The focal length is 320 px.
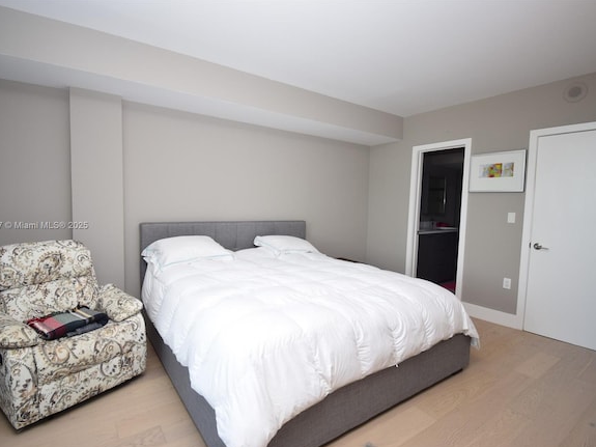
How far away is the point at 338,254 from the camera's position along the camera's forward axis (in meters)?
4.66

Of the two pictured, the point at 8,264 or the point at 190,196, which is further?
the point at 190,196

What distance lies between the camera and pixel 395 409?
78.2 inches

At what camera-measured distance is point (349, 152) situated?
468 centimetres

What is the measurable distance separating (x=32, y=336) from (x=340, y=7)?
262 cm

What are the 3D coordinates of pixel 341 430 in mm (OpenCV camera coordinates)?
(229, 1104, 1697)

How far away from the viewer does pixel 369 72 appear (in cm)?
295

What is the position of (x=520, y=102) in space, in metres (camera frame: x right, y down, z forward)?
(2.27, -1.24, 3.35)

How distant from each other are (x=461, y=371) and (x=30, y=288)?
3152 millimetres

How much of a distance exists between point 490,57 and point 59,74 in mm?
3323

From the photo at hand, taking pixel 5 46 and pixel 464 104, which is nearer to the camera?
pixel 5 46

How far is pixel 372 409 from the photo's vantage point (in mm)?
1840

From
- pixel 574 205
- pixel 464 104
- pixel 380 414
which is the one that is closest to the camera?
pixel 380 414

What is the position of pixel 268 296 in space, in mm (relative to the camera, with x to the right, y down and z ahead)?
(-179, 440, 1924)

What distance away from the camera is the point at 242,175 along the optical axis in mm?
3658

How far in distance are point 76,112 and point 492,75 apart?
364 centimetres

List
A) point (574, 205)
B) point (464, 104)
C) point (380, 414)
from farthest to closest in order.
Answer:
point (464, 104)
point (574, 205)
point (380, 414)

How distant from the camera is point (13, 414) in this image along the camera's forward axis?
1.59 m

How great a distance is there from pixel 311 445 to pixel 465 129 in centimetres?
365

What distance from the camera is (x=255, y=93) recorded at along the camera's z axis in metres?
3.03

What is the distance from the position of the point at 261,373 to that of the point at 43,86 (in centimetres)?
282

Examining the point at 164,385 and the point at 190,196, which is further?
the point at 190,196

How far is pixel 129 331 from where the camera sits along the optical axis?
6.67 feet
